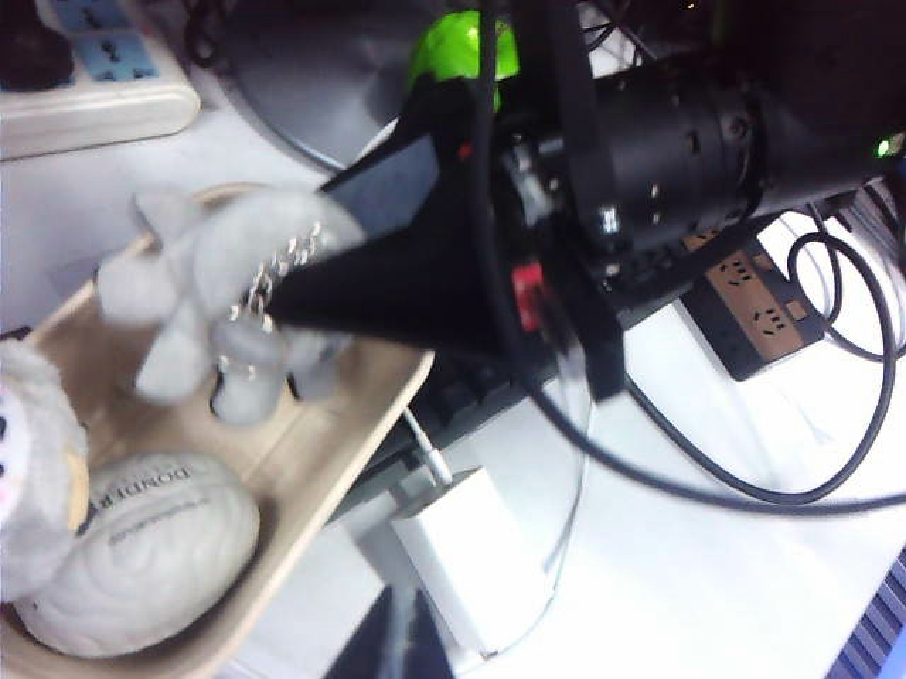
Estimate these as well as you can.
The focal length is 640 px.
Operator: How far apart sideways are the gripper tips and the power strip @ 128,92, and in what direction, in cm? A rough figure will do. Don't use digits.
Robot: Seventeen centimetres left
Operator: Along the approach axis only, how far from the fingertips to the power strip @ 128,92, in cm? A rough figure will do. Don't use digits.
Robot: Twenty-nine centimetres
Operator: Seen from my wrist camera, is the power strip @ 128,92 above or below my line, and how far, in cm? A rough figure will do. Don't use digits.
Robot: Three centimetres up
